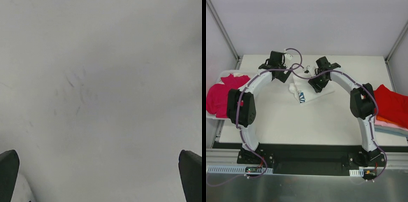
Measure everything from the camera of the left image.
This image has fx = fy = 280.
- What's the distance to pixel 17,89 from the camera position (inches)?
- Around 12.7 in.
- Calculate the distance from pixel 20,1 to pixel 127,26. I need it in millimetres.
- 127 mm or so.
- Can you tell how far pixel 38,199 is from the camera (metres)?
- The depth is 0.327 m.
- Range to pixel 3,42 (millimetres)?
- Maybe 323 mm.
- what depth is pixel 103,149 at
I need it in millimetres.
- I'd estimate 289 mm.
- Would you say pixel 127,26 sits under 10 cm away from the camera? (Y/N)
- N
